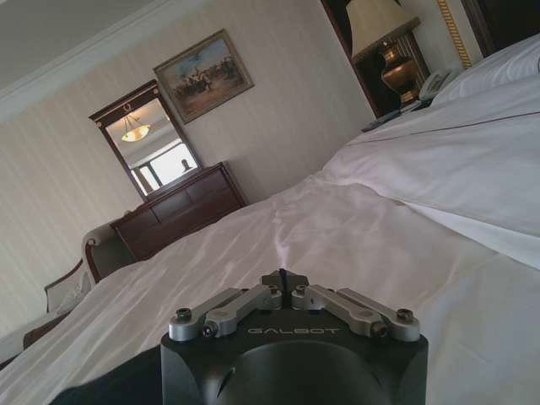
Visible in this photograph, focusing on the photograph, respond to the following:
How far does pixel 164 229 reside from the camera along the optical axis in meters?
2.93

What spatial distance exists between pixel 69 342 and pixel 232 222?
0.65 meters

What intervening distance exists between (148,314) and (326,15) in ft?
10.81

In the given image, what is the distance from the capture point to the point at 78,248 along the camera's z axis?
339.4 centimetres

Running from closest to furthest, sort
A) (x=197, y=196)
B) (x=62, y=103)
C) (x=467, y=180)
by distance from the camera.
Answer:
(x=467, y=180)
(x=197, y=196)
(x=62, y=103)

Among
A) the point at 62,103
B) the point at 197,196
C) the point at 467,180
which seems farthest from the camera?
the point at 62,103

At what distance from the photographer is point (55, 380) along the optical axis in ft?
1.97

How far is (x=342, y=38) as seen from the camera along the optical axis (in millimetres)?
3076

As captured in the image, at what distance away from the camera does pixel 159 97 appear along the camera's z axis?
10.387 ft

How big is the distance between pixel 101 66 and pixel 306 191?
114.61 inches

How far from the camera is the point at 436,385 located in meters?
0.22

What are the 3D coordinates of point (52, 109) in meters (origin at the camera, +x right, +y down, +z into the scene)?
(-2.074, -0.930, 3.179)

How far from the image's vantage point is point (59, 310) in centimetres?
282.9

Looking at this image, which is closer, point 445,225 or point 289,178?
point 445,225

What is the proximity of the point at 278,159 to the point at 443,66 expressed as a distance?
170.9 centimetres

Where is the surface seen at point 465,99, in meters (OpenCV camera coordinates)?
(0.436, -0.230, 0.718)

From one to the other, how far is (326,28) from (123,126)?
2187mm

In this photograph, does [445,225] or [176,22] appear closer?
[445,225]

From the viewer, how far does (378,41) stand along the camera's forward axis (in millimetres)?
1911

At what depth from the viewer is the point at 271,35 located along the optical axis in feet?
10.37

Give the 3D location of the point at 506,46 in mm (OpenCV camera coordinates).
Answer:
(1064, -701, 1451)

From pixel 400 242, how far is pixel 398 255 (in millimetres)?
30
